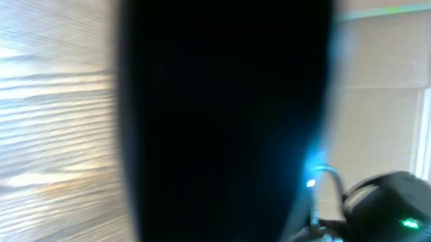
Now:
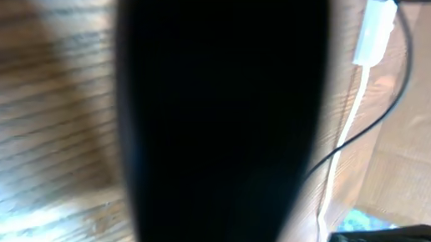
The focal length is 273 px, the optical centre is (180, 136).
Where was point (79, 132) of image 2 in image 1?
[39, 140]
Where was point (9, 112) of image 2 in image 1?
[9, 126]
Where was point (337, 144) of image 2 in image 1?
hidden
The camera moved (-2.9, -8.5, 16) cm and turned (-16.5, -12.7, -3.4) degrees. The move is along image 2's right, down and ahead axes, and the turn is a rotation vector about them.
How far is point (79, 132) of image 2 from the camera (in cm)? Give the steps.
In image 1: (39, 140)
Lens distortion: small
Without the rotation = (39, 140) rotated by (16.5, 12.7, 3.4) degrees = (107, 56)
Disparity in y = 56 − 132 = -76 px
Pixels from centre = 56 − 136 = -80 px
Depth = (focal length × move down − pixels from centre × move ahead) ÷ disparity = (273 × (-8.5) − (-80) × 16) ÷ (-76) = (-2320.5 − (-1280)) ÷ (-76) = -1040.5 ÷ (-76) = 13.7 cm
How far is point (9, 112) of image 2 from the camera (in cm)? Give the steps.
In image 1: (9, 126)
Lens distortion: small
Without the rotation = (9, 126) rotated by (16.5, 12.7, 3.4) degrees = (81, 41)
Disparity in x = 81 − 9 = 72 px
Pixels from centre = 81 − 180 = -99 px
Depth = (focal length × move right − pixels from centre × move ahead) ÷ disparity = (273 × (-2.9) − (-99) × 16) ÷ 72 = (-791.7 − (-1584)) ÷ 72 = 792.3 ÷ 72 = 11.0 cm
